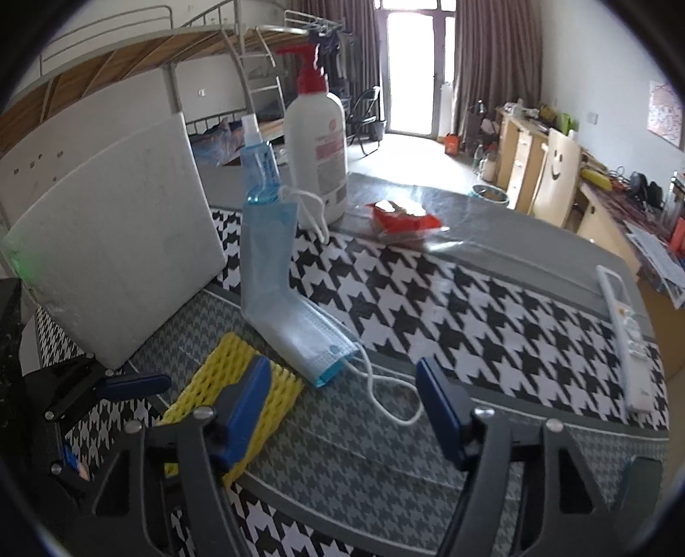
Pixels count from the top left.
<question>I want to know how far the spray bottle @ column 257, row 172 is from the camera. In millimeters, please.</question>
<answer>302 mm or so.</answer>
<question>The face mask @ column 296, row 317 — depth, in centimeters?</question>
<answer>It's 18.8 cm away.</answer>
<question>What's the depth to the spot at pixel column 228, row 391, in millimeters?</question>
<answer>86 mm or so.</answer>
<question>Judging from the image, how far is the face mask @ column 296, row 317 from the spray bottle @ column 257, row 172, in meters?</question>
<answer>~0.221 m</answer>
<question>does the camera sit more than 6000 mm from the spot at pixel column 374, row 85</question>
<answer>no</answer>
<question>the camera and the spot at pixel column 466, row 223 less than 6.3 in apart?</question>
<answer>no</answer>
